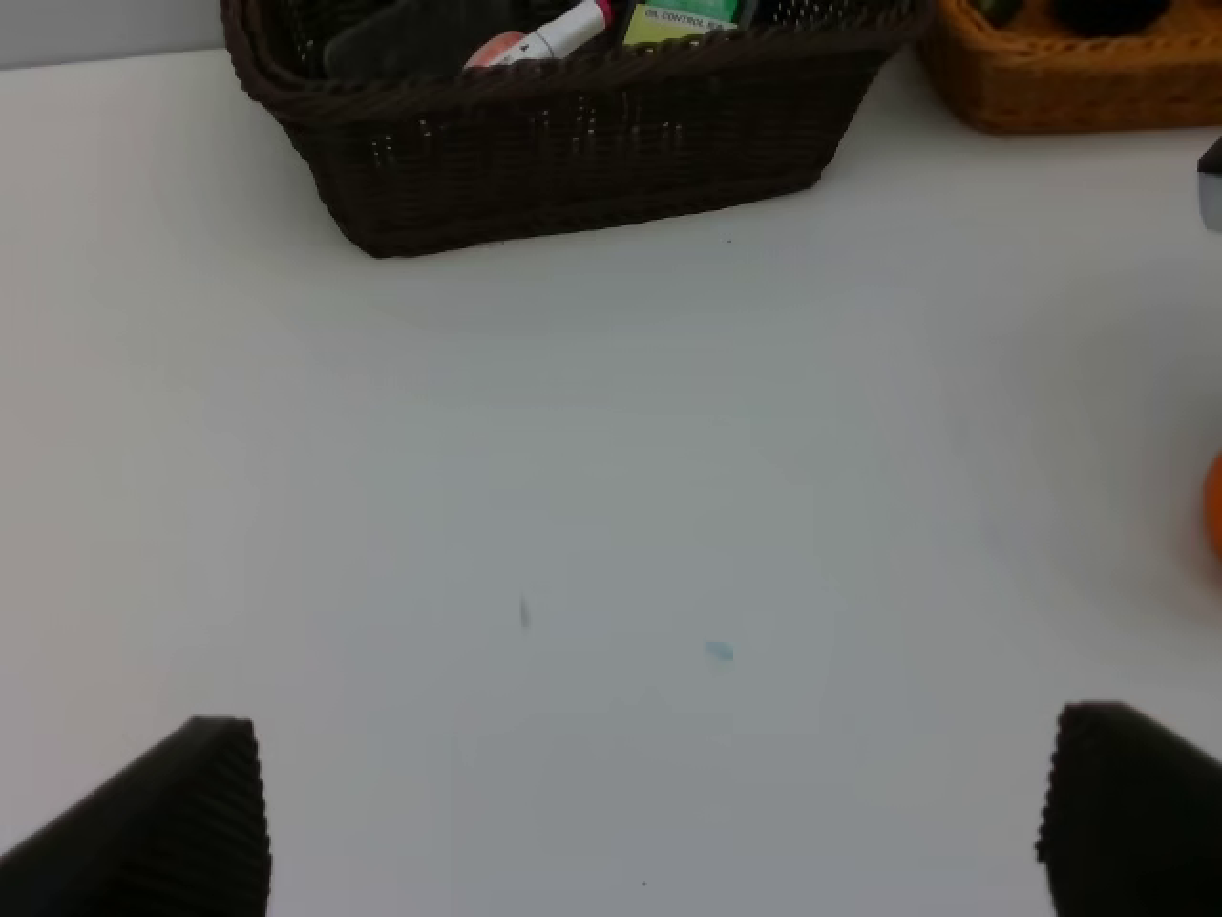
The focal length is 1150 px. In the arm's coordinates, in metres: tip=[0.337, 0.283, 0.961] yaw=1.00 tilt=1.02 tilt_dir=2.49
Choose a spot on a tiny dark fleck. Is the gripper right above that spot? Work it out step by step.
Tiny dark fleck: pixel (524, 614)
Going straight down, the gripper lands: below the picture
Offset right in the picture: about -0.003 m
Offset up in the picture: about 0.154 m
Picture right, in the arm's axes = (cos(yaw), sin(yaw)) = (cos(1.00), sin(1.00)) = (0.540, 0.841)
Picture up, in the arm's axes = (-sin(yaw), cos(yaw)) = (-0.841, 0.540)
Move = offset right * picture right + offset up * picture up = -0.003 * (0.540, 0.841) + 0.154 * (-0.841, 0.540) = (-0.131, 0.081) m
New position = tip + move = (0.337, 0.283) + (-0.131, 0.081) = (0.206, 0.364) m
Length of the move = sqrt((-0.131)^2 + 0.081^2) = 0.154 m
Lined up (within 0.02 m)? 0.154 >= 0.02, so no
